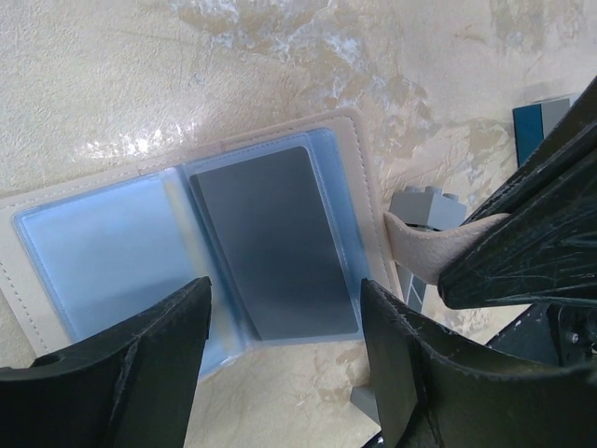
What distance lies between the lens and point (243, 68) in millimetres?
171

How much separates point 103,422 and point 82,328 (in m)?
0.090

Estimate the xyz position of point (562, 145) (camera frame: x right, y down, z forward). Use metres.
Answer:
(0.068, -0.021, 0.094)

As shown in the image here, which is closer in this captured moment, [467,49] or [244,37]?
[244,37]

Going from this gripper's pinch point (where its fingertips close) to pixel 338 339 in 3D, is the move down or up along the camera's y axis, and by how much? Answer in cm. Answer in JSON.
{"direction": "down", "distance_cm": 2.6}

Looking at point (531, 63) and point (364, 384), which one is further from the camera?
point (531, 63)

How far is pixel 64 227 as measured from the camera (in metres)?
0.135

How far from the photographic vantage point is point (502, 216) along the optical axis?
0.104 metres

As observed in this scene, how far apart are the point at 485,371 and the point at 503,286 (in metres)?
0.056

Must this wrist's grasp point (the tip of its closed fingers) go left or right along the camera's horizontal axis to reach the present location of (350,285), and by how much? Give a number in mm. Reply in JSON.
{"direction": "right", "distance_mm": 27}

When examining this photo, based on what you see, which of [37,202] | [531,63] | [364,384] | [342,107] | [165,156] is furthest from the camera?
[531,63]

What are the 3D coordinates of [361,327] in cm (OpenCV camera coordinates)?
(2.4, 4.3, 15.6)

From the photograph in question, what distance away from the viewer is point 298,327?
164mm

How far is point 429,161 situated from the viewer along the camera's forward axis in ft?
0.793

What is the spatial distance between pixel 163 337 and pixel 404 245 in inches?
3.32

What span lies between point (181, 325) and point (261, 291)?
5.5 cm

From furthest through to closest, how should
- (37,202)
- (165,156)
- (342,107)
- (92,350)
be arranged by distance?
(342,107), (165,156), (37,202), (92,350)

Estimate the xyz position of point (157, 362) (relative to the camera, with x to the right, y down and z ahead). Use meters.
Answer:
(-0.037, 0.034, 0.091)

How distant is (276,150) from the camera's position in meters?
0.137

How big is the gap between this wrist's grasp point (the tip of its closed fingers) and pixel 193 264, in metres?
0.043

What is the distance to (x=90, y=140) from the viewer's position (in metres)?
0.142

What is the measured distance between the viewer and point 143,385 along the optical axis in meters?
0.083

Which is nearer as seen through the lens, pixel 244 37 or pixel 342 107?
pixel 244 37

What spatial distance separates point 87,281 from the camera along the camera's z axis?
14.3cm

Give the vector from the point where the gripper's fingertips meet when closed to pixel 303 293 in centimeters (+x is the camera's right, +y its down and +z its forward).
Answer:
(0.8, 0.4, 0.9)

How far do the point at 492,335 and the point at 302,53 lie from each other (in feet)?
0.870
